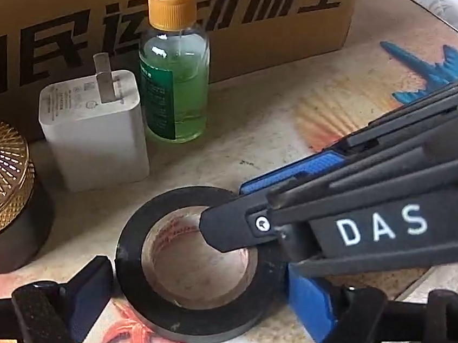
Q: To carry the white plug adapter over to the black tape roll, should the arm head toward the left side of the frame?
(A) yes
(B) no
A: (B)
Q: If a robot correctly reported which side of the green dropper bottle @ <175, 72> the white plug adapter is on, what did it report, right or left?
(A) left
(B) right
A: (A)
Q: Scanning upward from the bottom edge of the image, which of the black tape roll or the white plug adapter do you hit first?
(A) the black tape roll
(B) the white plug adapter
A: (A)
